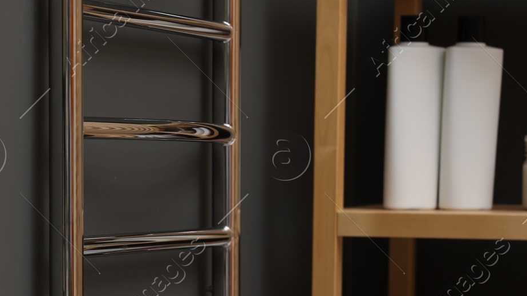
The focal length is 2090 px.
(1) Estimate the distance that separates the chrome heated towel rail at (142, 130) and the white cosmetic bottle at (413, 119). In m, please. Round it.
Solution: about 0.5 meters
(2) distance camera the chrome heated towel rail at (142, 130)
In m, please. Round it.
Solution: about 2.0 meters
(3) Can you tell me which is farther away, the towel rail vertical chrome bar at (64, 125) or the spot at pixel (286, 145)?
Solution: the spot at pixel (286, 145)
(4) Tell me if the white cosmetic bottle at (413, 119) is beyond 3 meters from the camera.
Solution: nope
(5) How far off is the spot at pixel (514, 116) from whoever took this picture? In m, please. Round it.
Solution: about 2.6 meters
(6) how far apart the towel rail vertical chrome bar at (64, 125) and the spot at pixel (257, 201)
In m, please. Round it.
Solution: about 0.5 meters
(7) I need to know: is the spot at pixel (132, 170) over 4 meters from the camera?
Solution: nope
